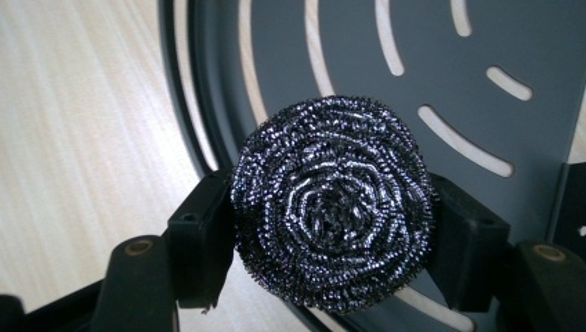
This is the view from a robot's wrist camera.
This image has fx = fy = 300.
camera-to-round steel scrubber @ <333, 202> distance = 6.5 cm.
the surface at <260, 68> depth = 17.5 cm.
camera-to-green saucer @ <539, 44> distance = Not in view.
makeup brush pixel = Not found.
